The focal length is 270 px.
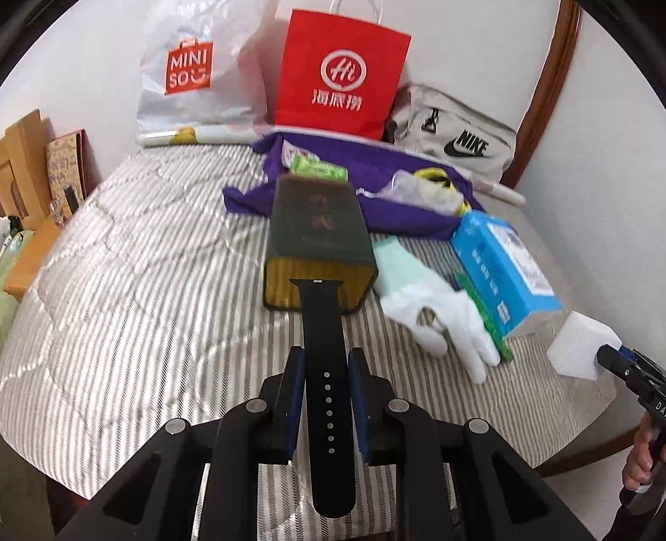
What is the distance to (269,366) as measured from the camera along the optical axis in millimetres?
179

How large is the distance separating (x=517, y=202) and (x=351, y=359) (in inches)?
27.40

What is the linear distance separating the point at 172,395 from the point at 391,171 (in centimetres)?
45.2

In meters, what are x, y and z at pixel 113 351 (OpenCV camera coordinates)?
(-0.172, 0.060, 0.148)

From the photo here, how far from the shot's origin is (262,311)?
20.9 cm

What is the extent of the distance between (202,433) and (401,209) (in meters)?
0.29

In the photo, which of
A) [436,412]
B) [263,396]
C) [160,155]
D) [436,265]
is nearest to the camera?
[263,396]

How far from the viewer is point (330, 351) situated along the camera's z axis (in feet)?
0.41

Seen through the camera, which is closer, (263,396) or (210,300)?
(263,396)

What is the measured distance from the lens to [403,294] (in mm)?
249

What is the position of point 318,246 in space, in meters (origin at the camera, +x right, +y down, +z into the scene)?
(-0.010, -0.017, 0.182)

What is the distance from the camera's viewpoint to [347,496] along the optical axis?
8.4cm

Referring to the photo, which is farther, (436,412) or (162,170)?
(162,170)

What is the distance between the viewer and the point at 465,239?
1.006 ft

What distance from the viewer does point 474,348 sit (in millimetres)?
207

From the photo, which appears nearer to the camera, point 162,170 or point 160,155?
point 162,170

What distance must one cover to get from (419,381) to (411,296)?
80 millimetres

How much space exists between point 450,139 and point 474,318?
438 millimetres

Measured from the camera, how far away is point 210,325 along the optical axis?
0.19m

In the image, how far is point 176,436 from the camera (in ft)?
0.19

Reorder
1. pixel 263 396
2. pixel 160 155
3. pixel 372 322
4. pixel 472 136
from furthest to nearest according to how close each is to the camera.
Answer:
1. pixel 472 136
2. pixel 160 155
3. pixel 372 322
4. pixel 263 396

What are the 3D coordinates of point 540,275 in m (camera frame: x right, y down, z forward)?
(0.253, 0.001, 0.251)

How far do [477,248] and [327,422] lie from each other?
27.1 cm
